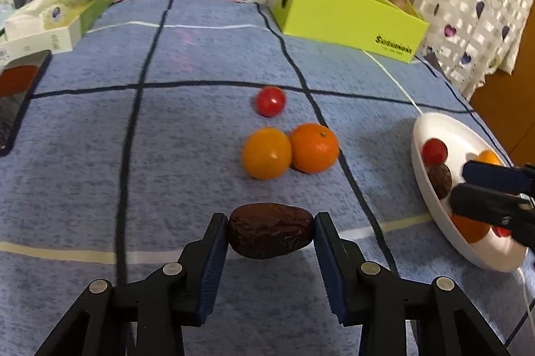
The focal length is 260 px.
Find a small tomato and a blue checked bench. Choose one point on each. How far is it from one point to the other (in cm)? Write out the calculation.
Small tomato: pixel (270, 102), depth ≈ 20.7 cm
Blue checked bench: pixel (62, 186), depth ≈ 12.8 cm
Gap in the image plane ≈ 15.2 cm
Depth gap = 20.7 − 12.8 = 7.9 cm
Straight-line distance = √(gap in the image plane² + depth gap²) = √(15.2² + 7.9²) = 17.1 cm
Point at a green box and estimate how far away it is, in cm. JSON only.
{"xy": [349, 15], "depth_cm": 34.6}
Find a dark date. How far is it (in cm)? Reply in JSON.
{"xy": [269, 236], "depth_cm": 10.6}
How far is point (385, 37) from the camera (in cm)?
38.3
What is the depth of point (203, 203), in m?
0.150
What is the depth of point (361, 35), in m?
0.375
